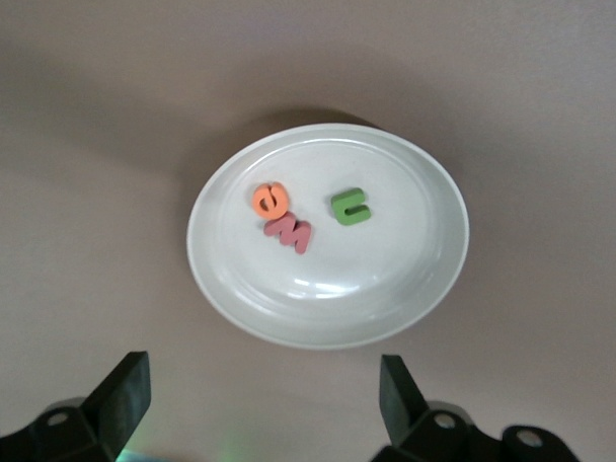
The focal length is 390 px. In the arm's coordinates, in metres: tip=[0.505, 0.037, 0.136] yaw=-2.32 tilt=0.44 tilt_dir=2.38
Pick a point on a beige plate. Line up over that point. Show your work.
Beige plate: at (373, 280)
Going straight down, the gripper lands at: (277, 206)
Error right in the image ~ 0.074 m
Error up in the image ~ -0.073 m
Image right, in the arm's axes = (cos(yaw), sin(yaw)) = (cos(-2.32), sin(-2.32)) = (-0.681, -0.732)
Image up, in the arm's axes = (-sin(yaw), cos(yaw)) = (0.732, -0.681)
Move = error right * image right + error up * image up = 0.074 * (-0.681, -0.732) + (-0.073) * (0.732, -0.681) = (-0.104, -0.004) m
Target = tip + move = (0.505, 0.037) + (-0.104, -0.004) = (0.401, 0.033) m
Distance to move = sqrt((-0.104)**2 + (-0.004)**2) = 0.104 m
Lined up before the move (within 0.02 m)? 0.104 >= 0.02, so no
